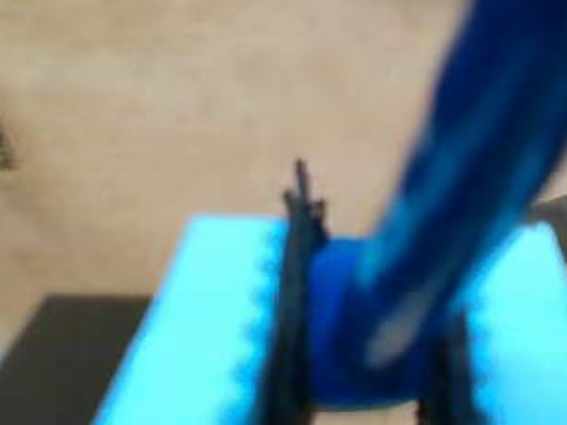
**Depth estimate for the point at [208, 75], please. Measure in centimetres. Roughly is fine. Digits only.**
27

**what is distance of the point at [352, 12] to the camera
Measure in centimetres. Roughly is fine. Digits only.**
26

**What depth would a depth sensor at the camera report for the point at [249, 36], in centimetres? Roughly is fine. Digits only.**
27

**The point at [272, 201] is how far from the camera, in centimetres? Roughly is fine. Digits only.**
28

**Can you tell how far the point at [81, 133] is from the camera, in centimetres? Roughly is fine. Digits only.**
29

**Guess how far the point at [167, 66] is from the lens. Measure in centimetres. Roughly is fine. Digits only.**
27

**Calculate the distance from the point at [249, 36] to the point at [272, 201]. Measure in centimetres. Roughly is fine. Digits only.**
4

